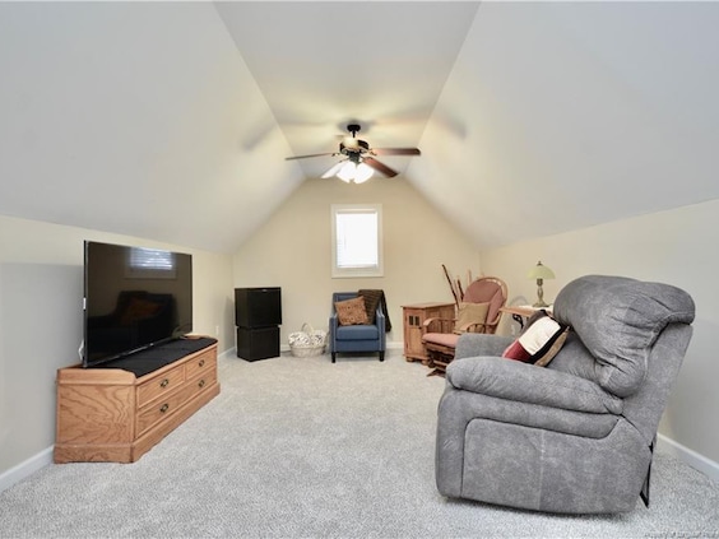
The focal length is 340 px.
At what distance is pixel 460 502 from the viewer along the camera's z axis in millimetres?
1624

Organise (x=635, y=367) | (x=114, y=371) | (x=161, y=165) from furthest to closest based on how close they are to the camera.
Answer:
(x=161, y=165), (x=114, y=371), (x=635, y=367)

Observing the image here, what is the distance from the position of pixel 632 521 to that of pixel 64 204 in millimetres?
3464

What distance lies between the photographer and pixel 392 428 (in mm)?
2492

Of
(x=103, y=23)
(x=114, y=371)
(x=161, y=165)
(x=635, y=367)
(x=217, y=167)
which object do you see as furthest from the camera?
(x=217, y=167)

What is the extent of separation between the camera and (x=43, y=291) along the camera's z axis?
85.1 inches

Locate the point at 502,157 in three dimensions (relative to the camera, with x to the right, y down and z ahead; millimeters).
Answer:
(1227, -954, 2857)

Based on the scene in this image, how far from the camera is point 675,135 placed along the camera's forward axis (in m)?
1.66

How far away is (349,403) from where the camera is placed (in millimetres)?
3037

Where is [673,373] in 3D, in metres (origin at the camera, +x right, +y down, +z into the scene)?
(1.29, 0.43, 1.35)

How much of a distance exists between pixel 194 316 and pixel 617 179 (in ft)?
13.9

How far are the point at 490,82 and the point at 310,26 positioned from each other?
1215mm

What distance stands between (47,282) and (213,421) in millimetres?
1454

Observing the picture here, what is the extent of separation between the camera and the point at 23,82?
1562 millimetres

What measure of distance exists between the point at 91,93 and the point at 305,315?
386 centimetres

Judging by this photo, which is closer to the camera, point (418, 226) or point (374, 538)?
point (374, 538)

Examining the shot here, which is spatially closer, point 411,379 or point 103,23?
point 103,23

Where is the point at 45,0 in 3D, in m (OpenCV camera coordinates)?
(-1.24, -1.07, 1.41)

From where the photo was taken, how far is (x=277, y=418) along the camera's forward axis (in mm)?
2743

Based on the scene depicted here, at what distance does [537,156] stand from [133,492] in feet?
10.8

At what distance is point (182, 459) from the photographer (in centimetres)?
214

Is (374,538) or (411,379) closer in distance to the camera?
(374,538)

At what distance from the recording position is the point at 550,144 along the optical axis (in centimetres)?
233
